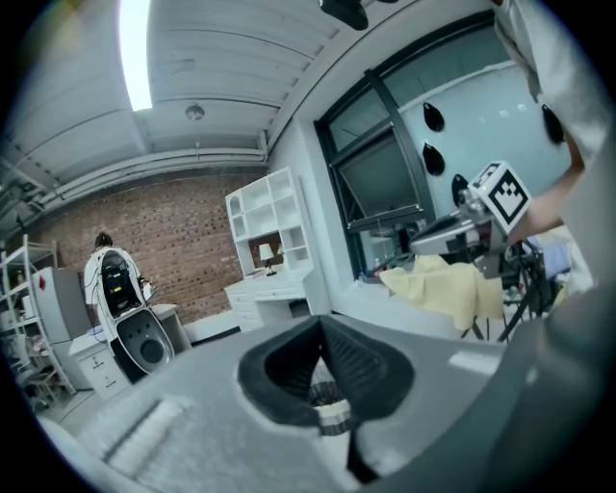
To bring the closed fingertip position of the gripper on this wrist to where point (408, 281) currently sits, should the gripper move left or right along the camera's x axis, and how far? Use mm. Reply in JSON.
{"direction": "right", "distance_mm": 337}

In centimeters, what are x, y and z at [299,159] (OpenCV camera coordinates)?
(-18.4, -103.7, 162.4)

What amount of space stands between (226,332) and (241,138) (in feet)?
9.624

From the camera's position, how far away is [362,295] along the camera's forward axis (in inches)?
55.99

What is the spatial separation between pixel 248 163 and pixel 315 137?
1.195m

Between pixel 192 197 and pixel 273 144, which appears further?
pixel 273 144

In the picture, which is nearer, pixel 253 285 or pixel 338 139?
pixel 253 285

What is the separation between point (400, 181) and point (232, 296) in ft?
6.874

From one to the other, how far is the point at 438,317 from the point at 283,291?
4.192 feet

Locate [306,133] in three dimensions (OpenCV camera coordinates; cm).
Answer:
(-10.2, -134.8, 151.7)

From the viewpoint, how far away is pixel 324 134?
165.4 cm

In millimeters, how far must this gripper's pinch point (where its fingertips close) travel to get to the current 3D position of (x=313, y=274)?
1359

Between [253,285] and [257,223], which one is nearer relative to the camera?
[253,285]

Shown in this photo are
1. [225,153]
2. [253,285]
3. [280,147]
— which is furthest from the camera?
[280,147]

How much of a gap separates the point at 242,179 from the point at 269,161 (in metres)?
0.600

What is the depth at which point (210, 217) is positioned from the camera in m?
1.789

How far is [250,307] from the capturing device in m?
1.379

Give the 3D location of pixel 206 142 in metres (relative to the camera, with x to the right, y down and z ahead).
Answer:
(-1.636, -1.532, 1.632)

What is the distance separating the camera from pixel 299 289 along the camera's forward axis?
1.195 meters

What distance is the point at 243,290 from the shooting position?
1377mm

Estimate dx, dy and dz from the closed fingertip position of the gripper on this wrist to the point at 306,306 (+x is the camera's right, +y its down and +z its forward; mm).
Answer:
(-142, 950, 2121)

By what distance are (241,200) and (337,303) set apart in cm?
172.5

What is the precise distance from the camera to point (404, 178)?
116.0cm

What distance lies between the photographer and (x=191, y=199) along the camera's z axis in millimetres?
1637

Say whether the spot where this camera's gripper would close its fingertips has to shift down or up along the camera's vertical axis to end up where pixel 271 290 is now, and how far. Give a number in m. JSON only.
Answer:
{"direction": "down", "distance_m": 0.369}

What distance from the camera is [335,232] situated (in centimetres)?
159.9

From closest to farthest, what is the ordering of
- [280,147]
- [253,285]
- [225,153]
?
[253,285] → [225,153] → [280,147]
